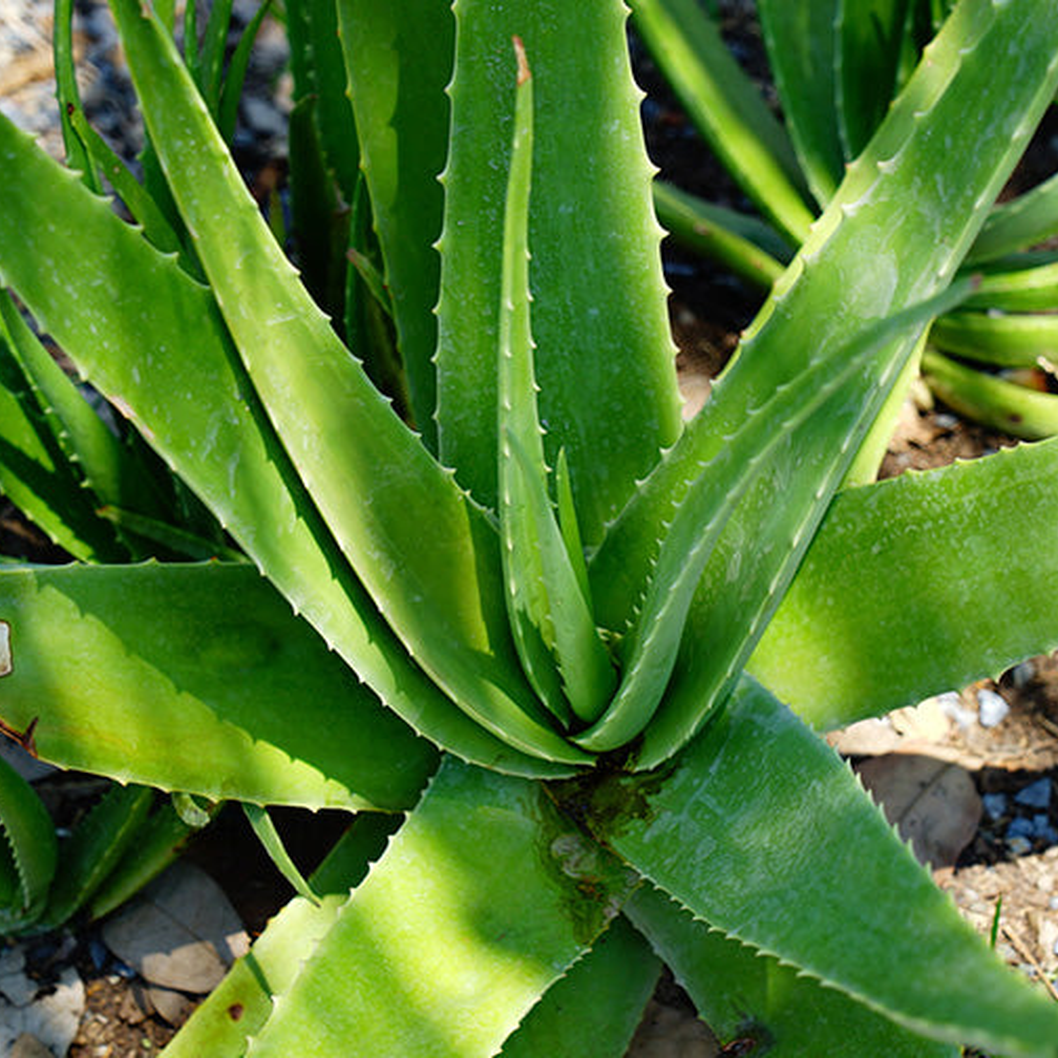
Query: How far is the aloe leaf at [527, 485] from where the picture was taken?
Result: roughly 779 millimeters
